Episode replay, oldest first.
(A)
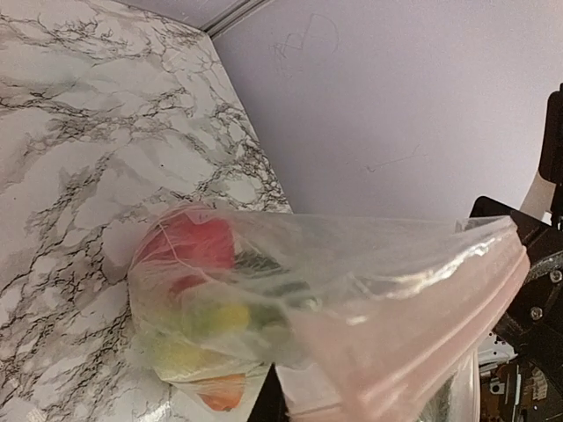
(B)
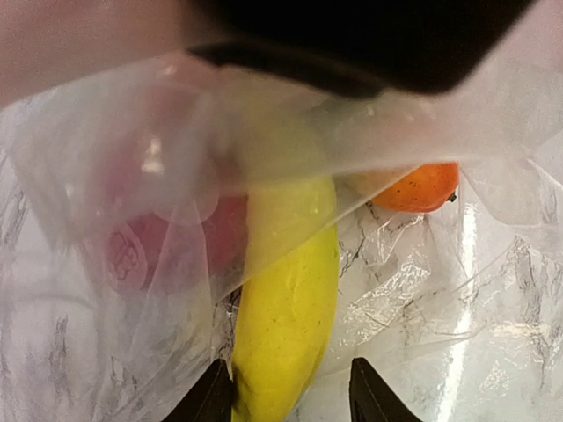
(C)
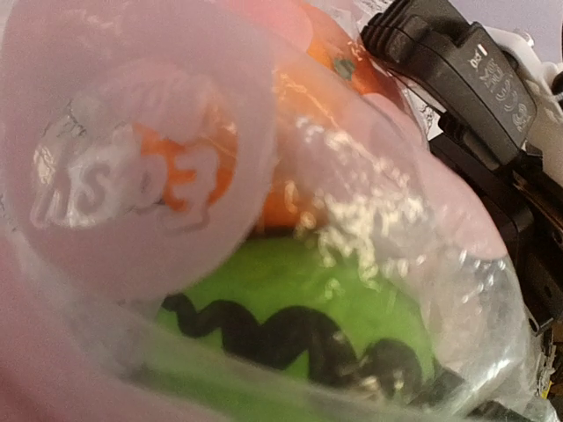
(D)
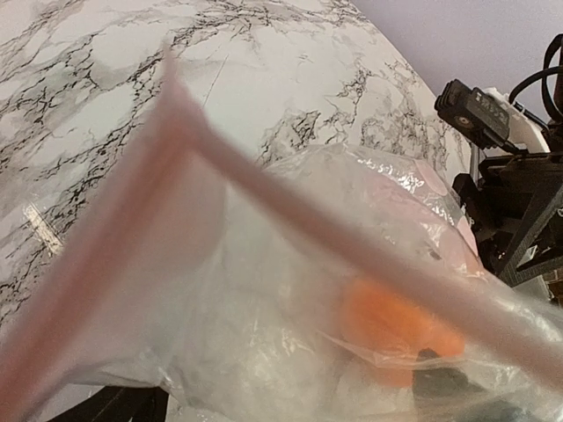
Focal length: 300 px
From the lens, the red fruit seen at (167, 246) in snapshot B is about 17.2cm away.
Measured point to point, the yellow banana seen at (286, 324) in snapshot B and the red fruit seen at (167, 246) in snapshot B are 11.5cm apart.
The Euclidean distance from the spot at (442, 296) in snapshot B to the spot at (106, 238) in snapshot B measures 21.6cm.
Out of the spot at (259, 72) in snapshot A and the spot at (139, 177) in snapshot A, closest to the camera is the spot at (139, 177) in snapshot A.
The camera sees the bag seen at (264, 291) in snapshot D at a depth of 16.6cm.
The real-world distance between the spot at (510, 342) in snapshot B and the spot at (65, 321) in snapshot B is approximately 28.9cm.
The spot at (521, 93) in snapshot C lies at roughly 5.3cm from the camera.
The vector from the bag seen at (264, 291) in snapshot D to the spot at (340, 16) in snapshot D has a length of 37.5cm.
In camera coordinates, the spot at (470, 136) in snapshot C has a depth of 6.5cm.
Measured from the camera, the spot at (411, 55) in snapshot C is 5.4cm away.
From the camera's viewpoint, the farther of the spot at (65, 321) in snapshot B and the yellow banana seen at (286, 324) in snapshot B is the spot at (65, 321) in snapshot B.
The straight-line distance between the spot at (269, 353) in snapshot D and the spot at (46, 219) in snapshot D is 13.5cm.
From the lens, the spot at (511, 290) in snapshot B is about 13.1cm away.
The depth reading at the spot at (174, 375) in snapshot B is 14.6cm.
